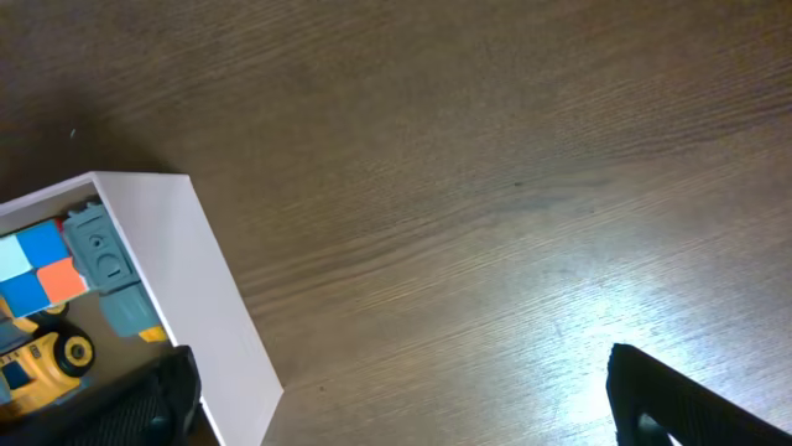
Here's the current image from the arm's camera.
[request] Should you shift left or right to be lined up with the two-by-two colour cube?
(A) left
(B) right
[reply] A
[request] teleop check: sideways distance from claw to the yellow toy vehicle?
(A) 24 centimeters to the right
(B) 24 centimeters to the left
[reply] B
[request] how far ahead of the gripper tips is the yellow toy vehicle along its axis
(A) 48 centimeters
(B) 13 centimeters
(C) 92 centimeters
(D) 25 centimeters
[reply] B
[request] The two-by-two colour cube — how far ahead of the fingertips along the approach axis?
(A) 14 centimeters
(B) 10 centimeters
(C) 20 centimeters
[reply] A
